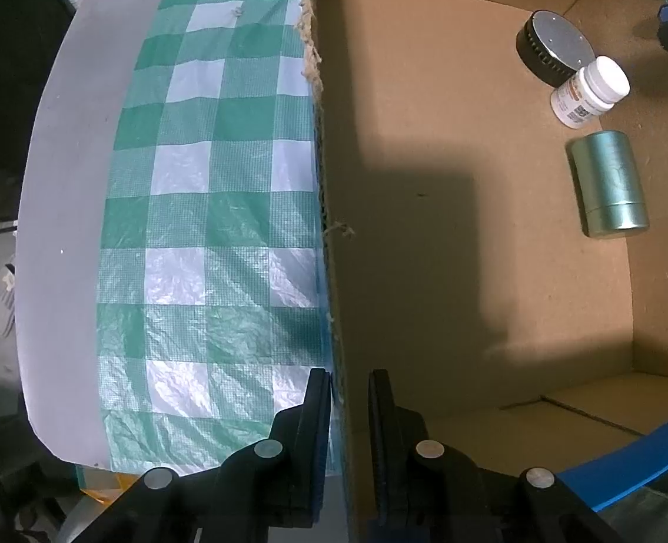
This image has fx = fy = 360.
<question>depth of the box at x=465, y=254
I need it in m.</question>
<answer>About 0.186 metres</answer>
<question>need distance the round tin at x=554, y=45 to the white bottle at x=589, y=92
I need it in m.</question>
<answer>About 0.044 metres</answer>
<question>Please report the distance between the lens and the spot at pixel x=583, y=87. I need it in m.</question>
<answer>About 0.165 metres</answer>
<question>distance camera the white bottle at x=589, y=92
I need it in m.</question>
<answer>About 0.164 metres</answer>
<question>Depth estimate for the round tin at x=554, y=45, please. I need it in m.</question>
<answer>About 0.175 metres</answer>
